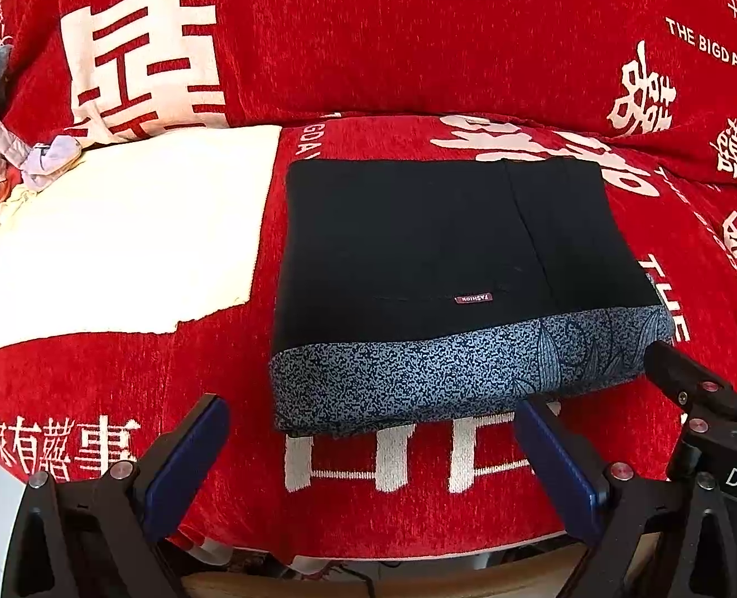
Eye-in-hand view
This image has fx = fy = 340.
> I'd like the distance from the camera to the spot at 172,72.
The spot at 172,72 sits about 37.6 centimeters away.
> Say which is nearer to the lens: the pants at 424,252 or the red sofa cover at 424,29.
The pants is closest.
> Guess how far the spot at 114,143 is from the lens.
Roughly 43.3 centimeters from the viewpoint.
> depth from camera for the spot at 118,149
Roughly 41.8 centimeters from the viewpoint.
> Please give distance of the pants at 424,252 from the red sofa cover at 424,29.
The distance is about 36.3 centimeters.
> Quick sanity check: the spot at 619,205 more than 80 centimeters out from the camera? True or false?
false
